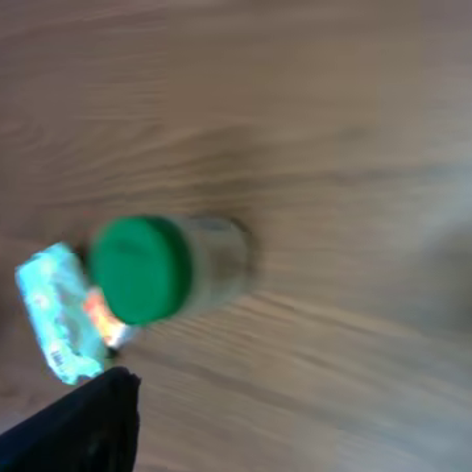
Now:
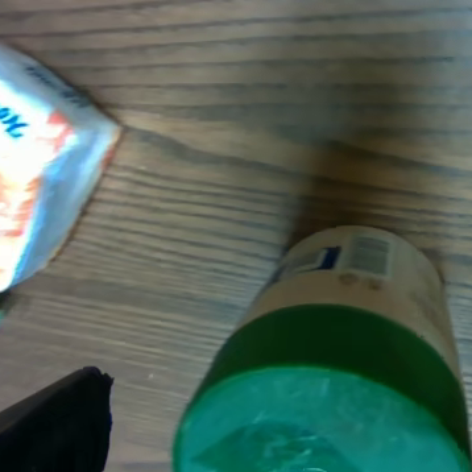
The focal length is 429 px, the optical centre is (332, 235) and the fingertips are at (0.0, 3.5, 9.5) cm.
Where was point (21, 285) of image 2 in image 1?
[123, 347]
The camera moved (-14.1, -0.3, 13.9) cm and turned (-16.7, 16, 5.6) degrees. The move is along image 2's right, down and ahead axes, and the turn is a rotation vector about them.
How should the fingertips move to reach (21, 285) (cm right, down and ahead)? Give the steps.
In image 1: (123, 347)
Lens distortion: small
Without the rotation = (123, 347) rotated by (16.7, -16, -5.6) degrees = (-31, 257)
Shift in x = -31 − 21 = -52 px
Pixels from centre = -31 − 332 = -363 px
Depth = (focal length × move right − pixels from centre × move ahead) ÷ shift = (429 × (-14.1) − (-363) × 13.9) ÷ (-52) = (-6048.9 − (-5045.7)) ÷ (-52) = -1003.2 ÷ (-52) = 19.3 cm
Right of the camera ≈ -14.2 cm
Down from the camera ≈ 2.3 cm
Offset = (right, down, depth) − fingertips = (-14.2, 2.3, 19.3) − (0.0, 3.5, 9.5) = (-14.2, -1.2, 9.8) cm
Between the fingers? no
